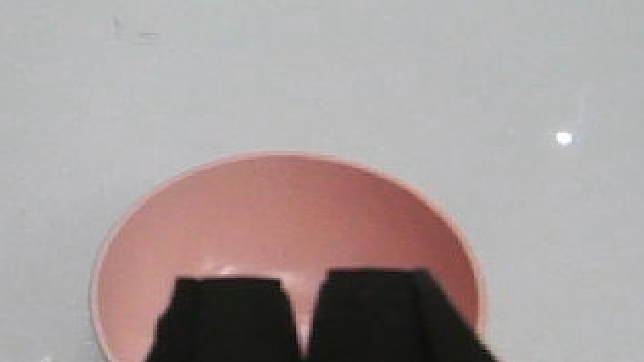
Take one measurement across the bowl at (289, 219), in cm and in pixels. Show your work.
Physical size ~ 13.4 cm
Opposite edges: (92, 283), (456, 228)
Apparent size = sqrt((456 - 92)**2 + (283 - 228)**2) = 368 px
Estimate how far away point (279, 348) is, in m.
0.095
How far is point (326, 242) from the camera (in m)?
0.403
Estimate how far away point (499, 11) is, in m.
0.615
